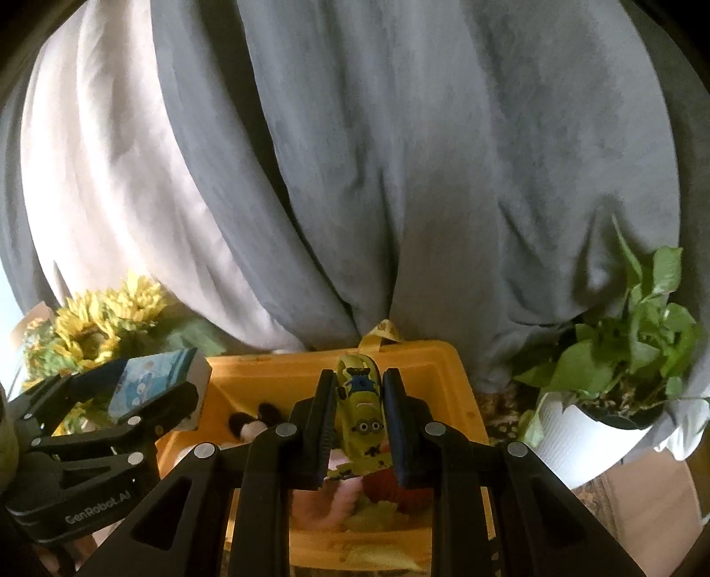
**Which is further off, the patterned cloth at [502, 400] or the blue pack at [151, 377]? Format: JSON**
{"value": "patterned cloth"}

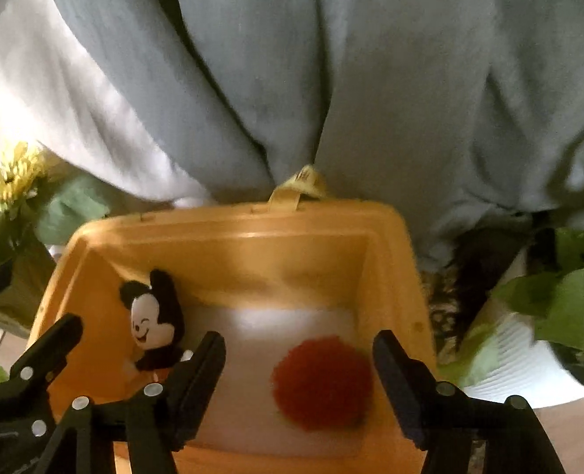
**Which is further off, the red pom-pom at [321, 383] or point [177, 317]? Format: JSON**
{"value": "point [177, 317]"}

